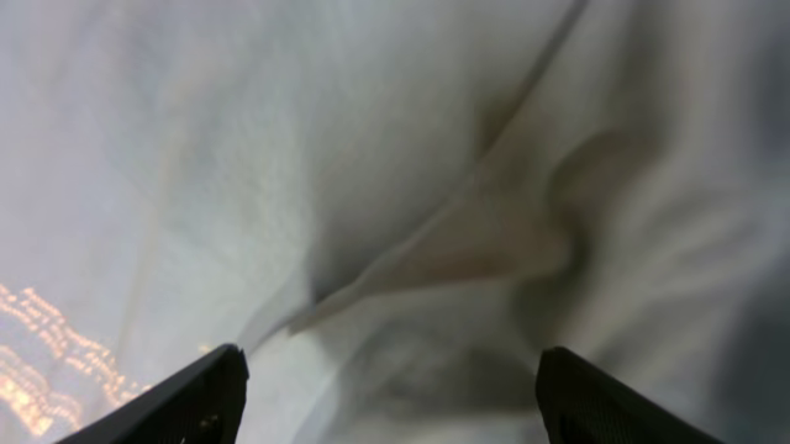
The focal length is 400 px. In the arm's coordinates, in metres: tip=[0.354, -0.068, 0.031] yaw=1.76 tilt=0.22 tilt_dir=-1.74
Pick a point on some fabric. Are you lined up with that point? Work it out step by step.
Fabric: at (404, 190)
Spot straight below the gripper: (413, 294)
Gap right in the image ≈ -0.004 m
Gap up in the image ≈ 0.033 m
Image right, in the arm's axes = (cos(yaw), sin(yaw)) = (cos(1.76), sin(1.76)) = (-0.188, 0.982)
Image up, in the arm's axes = (-sin(yaw), cos(yaw)) = (-0.982, -0.188)
Move = gap right · image right + gap up · image up = -0.004 · (-0.188, 0.982) + 0.033 · (-0.982, -0.188) = (-0.032, -0.010) m
New position = tip + move = (0.354, -0.068) + (-0.032, -0.010) = (0.322, -0.078) m
Length of the move = √((-0.032)² + (-0.010)²) = 0.034 m
Lined up (within 0.02 m)? 0.034 ≥ 0.02, so no
